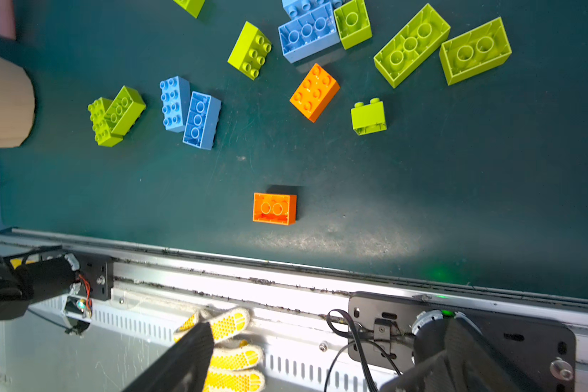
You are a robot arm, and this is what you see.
The real-world width of the orange lego located at (318,89) is close to 3.5 cm.
Along the camera's viewing axis, the orange lego located at (318,89) is 25.9 cm out.
